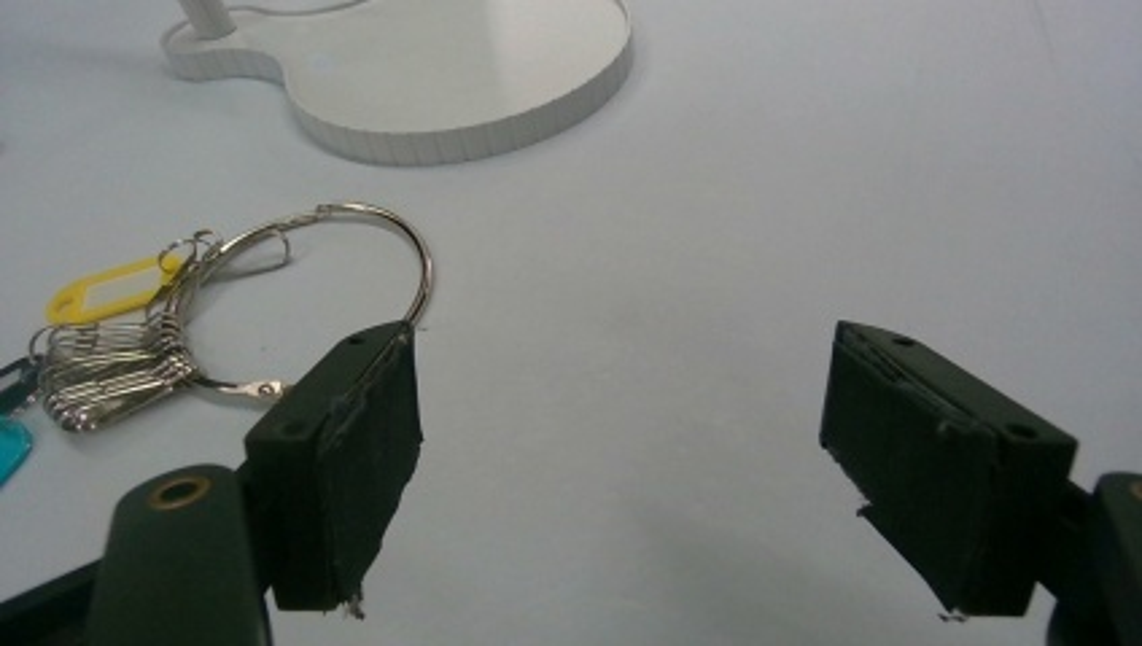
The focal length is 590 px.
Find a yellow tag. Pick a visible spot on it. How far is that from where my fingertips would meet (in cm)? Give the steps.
Where the fingertips would meet: pixel (616, 356), depth ≈ 11.2 cm
Yellow tag: pixel (117, 289), depth ≈ 20.9 cm
Ahead = object depth - fingertip depth = 20.9 - 11.2 = 9.7 cm
Right of the fingertips ≈ -17.2 cm
Down from the fingertips ≈ -1.8 cm
Distance = sqrt(ahead^2 + right^2 + down^2) = sqrt(9.7^2 + (-17.2)^2 + (-1.8)^2) = 19.8 cm
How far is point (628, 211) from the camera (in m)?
0.213
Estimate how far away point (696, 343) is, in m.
0.174
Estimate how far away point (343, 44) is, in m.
0.296
